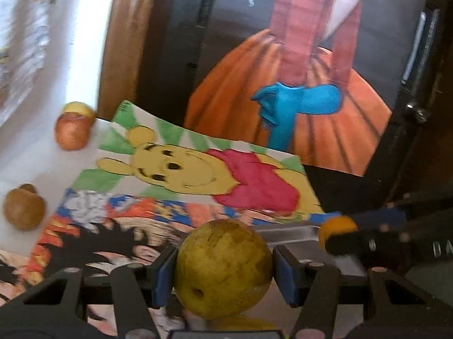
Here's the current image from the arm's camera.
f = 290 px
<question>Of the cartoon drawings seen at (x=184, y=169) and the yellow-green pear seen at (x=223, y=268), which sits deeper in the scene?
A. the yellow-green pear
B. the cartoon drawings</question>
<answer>B. the cartoon drawings</answer>
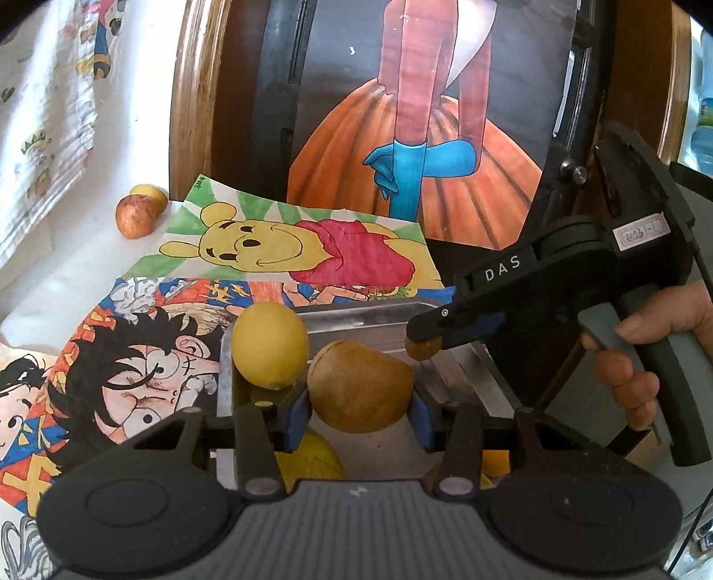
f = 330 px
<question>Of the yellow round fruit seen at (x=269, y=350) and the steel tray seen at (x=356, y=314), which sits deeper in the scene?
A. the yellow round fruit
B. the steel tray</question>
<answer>B. the steel tray</answer>
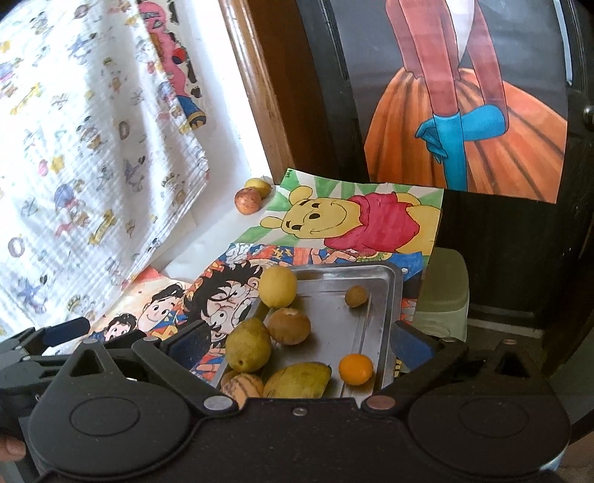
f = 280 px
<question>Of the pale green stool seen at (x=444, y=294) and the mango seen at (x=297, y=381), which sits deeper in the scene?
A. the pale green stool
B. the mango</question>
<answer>A. the pale green stool</answer>
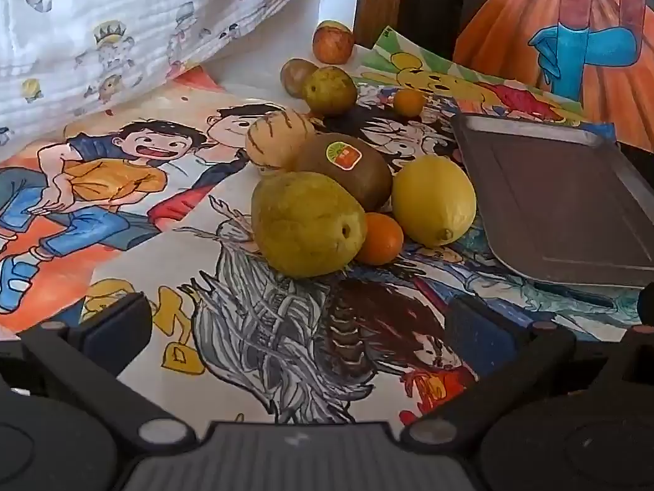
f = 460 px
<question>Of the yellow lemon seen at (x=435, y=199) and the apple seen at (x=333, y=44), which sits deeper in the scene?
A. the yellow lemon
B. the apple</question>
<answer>B. the apple</answer>
